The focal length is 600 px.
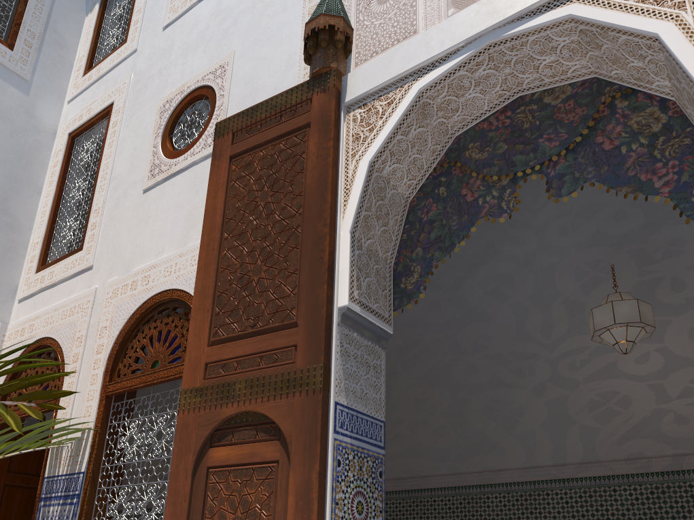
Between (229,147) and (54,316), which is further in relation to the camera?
(54,316)

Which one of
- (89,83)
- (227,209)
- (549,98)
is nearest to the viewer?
(549,98)

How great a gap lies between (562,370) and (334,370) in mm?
2414

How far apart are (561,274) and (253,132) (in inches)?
97.2

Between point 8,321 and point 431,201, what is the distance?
2.49 metres

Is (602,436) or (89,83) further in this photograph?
(89,83)

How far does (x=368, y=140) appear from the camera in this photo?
2.09m

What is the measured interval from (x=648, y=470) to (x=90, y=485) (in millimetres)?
2838

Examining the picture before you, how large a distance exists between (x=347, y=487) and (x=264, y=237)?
2.95 feet

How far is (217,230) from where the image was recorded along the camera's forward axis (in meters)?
2.22

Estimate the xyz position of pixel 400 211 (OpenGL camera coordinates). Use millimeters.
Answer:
(191, 169, -2174)

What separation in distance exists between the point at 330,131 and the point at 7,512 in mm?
2433

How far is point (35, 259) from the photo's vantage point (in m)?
3.38

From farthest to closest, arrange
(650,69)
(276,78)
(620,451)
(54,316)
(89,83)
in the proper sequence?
(89,83)
(620,451)
(54,316)
(276,78)
(650,69)

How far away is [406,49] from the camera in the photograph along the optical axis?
2.14 meters

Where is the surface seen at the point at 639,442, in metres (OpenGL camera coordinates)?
(1.65, -1.02, -3.23)

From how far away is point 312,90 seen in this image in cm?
228

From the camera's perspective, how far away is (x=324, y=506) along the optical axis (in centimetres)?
153

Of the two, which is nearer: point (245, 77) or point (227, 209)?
point (227, 209)

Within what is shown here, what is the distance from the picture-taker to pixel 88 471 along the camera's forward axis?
7.49 ft

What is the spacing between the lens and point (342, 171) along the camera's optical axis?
210 centimetres

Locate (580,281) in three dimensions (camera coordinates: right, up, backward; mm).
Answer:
(1509, -140, -3878)

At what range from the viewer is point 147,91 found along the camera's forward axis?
3351 mm
